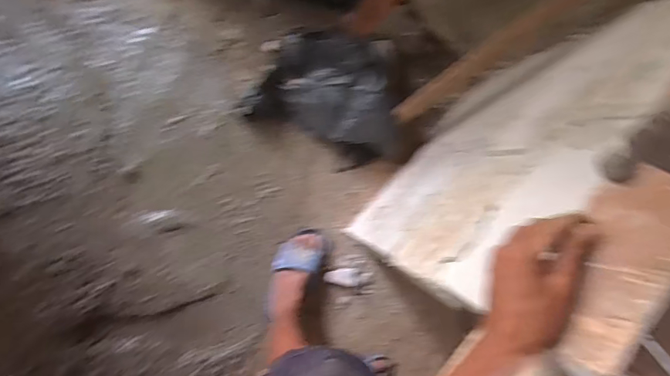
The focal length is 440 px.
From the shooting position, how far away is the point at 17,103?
3.564ft

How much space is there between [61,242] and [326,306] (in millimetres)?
705

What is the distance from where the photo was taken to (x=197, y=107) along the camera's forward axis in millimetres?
1188

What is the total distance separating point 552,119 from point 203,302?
97.0cm

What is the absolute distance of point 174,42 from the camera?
1.19m

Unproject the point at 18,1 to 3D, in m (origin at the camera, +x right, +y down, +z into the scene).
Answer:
(-0.814, -0.482, 1.142)

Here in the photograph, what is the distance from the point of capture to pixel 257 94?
1192 mm

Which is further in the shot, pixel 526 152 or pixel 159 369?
pixel 159 369

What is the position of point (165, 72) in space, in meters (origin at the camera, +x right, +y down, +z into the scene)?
(-0.455, -0.312, 1.183)

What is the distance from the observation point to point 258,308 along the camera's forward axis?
1.23 metres

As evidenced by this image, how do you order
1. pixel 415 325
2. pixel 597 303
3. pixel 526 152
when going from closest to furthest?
pixel 597 303 < pixel 526 152 < pixel 415 325

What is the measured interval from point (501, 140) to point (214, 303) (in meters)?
0.86

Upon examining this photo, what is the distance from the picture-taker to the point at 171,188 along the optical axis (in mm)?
1176

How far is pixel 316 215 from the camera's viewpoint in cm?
124.7

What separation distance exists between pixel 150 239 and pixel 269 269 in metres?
0.32

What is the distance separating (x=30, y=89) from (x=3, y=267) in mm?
435

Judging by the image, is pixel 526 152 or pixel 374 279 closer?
pixel 526 152

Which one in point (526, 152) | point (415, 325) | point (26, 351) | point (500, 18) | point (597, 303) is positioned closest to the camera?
point (597, 303)

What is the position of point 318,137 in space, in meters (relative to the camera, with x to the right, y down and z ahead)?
(-0.045, -0.139, 1.192)

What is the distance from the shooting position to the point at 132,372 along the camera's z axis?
44.93 inches

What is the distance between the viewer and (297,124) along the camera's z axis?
1197mm

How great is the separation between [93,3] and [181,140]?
429mm
